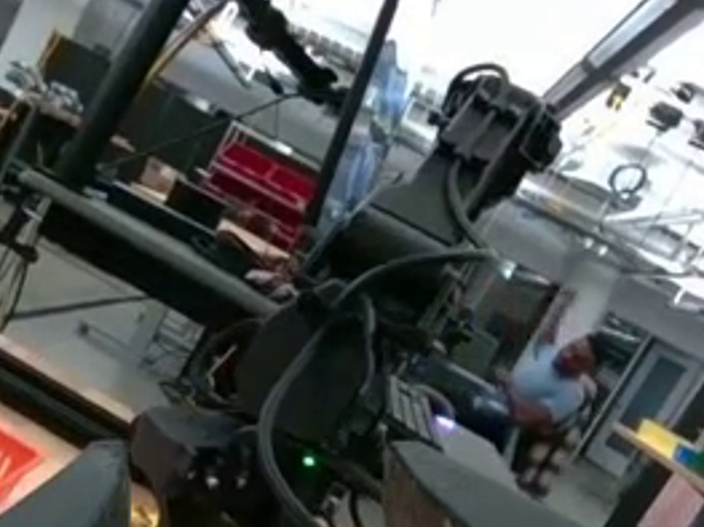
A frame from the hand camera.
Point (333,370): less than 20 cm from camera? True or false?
false
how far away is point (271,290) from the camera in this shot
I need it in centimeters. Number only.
115
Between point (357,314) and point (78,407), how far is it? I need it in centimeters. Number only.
41
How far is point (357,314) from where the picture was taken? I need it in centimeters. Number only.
43
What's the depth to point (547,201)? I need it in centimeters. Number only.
481
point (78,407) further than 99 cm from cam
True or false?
false
